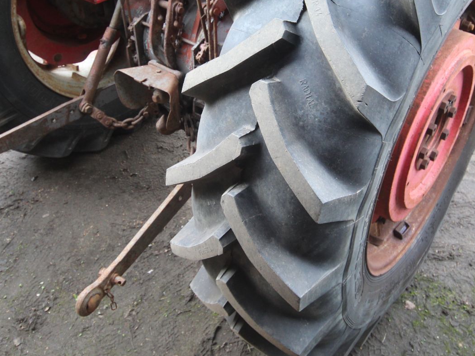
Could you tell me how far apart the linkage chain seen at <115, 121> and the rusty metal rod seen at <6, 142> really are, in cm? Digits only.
33

